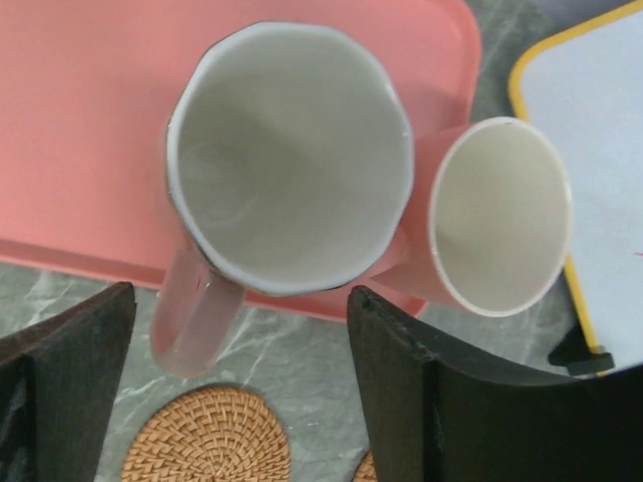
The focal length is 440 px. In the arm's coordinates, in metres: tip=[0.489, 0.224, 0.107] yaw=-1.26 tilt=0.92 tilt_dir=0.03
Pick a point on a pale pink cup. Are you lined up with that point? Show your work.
Pale pink cup: at (488, 213)
Where the gripper would land if lowered vertically: (241, 293)
Offset right in the picture ≈ 0.142 m
Offset up in the picture ≈ 0.032 m
Picture right, in the arm's axes = (cos(yaw), sin(yaw)) = (cos(-1.26), sin(-1.26)) = (0.306, -0.952)
Picture up, in the arm's axes = (-sin(yaw), cos(yaw)) = (0.952, 0.306)
Move = offset right × picture right + offset up × picture up = 0.142 × (0.306, -0.952) + 0.032 × (0.952, 0.306) = (0.074, -0.125) m
Goal = tip + move = (0.489, 0.224) + (0.074, -0.125) = (0.563, 0.099) m
Length of the move = √(0.074² + (-0.125)²) = 0.145 m
Lined up (within 0.02 m)? 0.145 ≥ 0.02, so no
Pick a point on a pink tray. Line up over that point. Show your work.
Pink tray: at (20, 90)
Where the gripper would land if lowered vertically: (241, 293)
Offset right in the picture ≈ -0.081 m
Offset up in the picture ≈ 0.088 m
Picture right, in the arm's axes = (cos(yaw), sin(yaw)) = (cos(-1.26), sin(-1.26)) = (0.306, -0.952)
Picture up, in the arm's axes = (-sin(yaw), cos(yaw)) = (0.952, 0.306)
Move = offset right × picture right + offset up × picture up = -0.081 × (0.306, -0.952) + 0.088 × (0.952, 0.306) = (0.059, 0.104) m
Goal = tip + move = (0.489, 0.224) + (0.059, 0.104) = (0.548, 0.328) m
Length of the move = √(0.059² + 0.104²) = 0.120 m
Lined up before the move (within 0.02 m)? 0.120 ≥ 0.02, so no
